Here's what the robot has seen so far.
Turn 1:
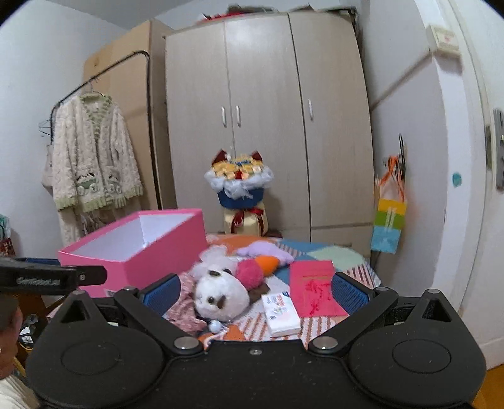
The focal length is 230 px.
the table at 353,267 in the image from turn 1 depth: 45.5 centimetres
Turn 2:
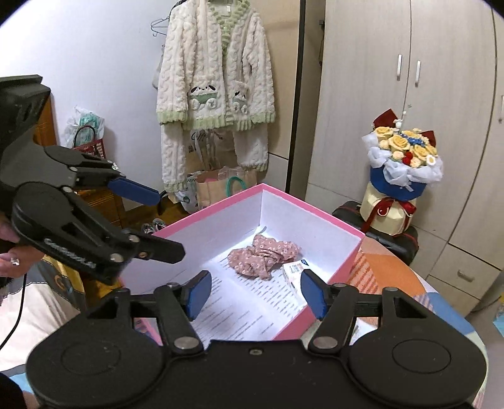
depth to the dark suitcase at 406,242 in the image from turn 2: 70.1 centimetres
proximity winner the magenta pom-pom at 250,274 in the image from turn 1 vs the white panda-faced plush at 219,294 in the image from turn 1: the white panda-faced plush
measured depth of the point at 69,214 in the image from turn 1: 90.2 centimetres
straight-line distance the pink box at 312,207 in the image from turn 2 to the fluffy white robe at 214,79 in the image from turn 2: 77.5 centimetres
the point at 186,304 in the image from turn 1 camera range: 29.1 centimetres
